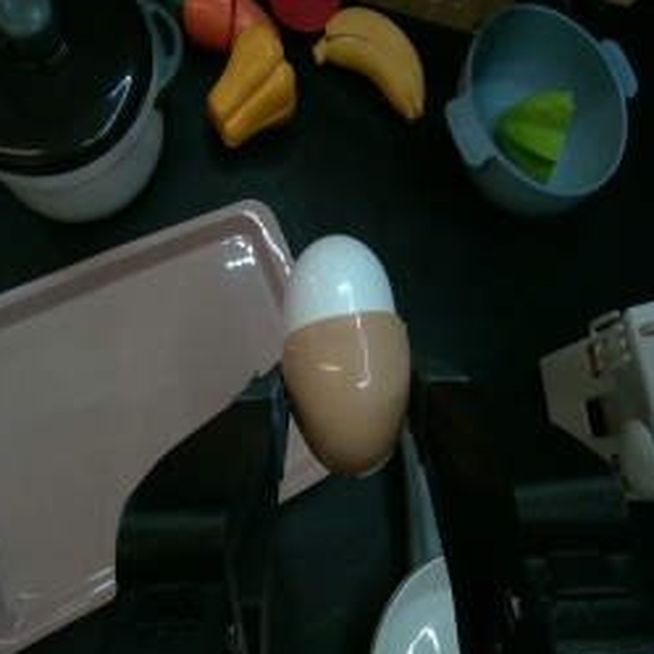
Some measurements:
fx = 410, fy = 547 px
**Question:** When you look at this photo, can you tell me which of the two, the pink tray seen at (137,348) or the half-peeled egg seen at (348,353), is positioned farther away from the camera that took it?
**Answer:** The pink tray is the more distant one.

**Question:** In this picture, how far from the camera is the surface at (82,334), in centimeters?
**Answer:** It's 25.0 cm away.

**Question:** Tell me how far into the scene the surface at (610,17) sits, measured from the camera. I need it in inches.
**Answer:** Its depth is about 15.1 in.

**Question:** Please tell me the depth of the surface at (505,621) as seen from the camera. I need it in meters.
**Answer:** Its depth is about 0.080 m.

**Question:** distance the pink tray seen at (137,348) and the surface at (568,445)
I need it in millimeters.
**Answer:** Looks like 237 mm.

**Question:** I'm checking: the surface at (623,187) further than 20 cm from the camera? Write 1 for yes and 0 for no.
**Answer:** 1

